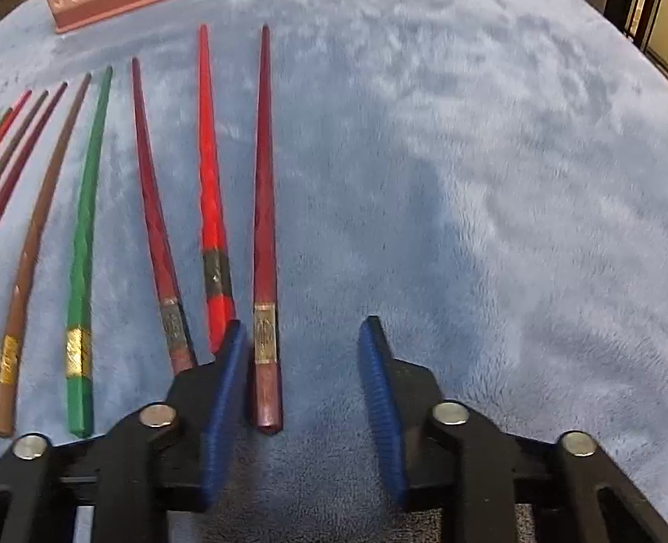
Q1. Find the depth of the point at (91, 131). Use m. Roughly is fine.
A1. The camera is 0.21 metres from the point at (91, 131).

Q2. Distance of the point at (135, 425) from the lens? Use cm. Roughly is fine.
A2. I'd estimate 7 centimetres.

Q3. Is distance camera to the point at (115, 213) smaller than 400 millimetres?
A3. Yep.

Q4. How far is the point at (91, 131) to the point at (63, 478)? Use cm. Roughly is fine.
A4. Estimated: 20 centimetres.

